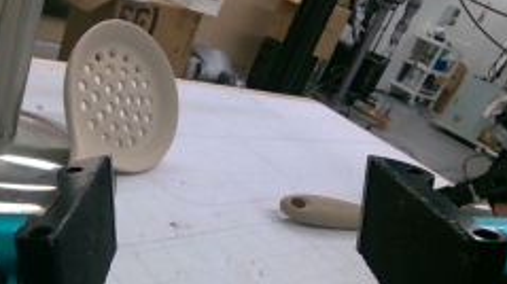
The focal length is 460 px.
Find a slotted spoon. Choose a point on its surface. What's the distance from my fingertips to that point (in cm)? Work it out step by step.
Where the fingertips would meet: at (234, 199), depth ≈ 11.4 cm
Slotted spoon: at (124, 107), depth ≈ 32.3 cm
Forward = object depth − fingertip depth = 32.3 − 11.4 = 20.9 cm
Right of the fingertips ≈ -6.0 cm
Down from the fingertips ≈ -5.1 cm
Distance = √(forward² + right² + down²) = √(20.9² + (-6.0)² + (-5.1)²) = 22.3 cm
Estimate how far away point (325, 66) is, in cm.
354.8
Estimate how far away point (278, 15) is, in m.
3.21
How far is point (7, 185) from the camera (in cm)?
24.3
